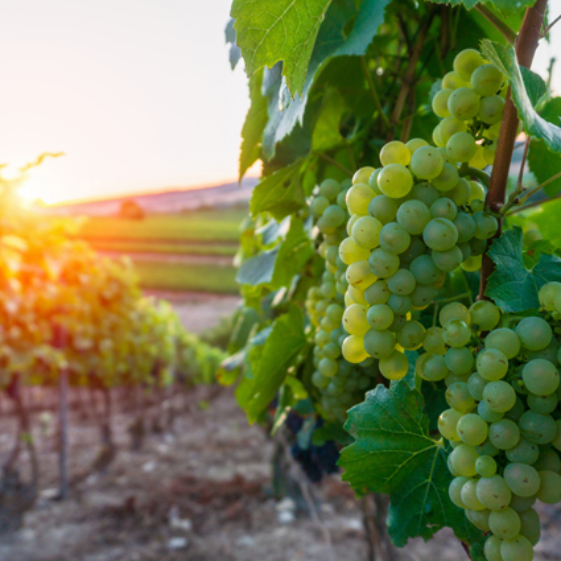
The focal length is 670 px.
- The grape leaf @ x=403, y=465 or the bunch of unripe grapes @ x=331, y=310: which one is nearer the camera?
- The grape leaf.
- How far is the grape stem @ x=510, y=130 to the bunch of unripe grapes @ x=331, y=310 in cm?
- Close to 14.8 cm.
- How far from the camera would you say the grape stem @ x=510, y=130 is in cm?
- I'd say 27.0 cm.
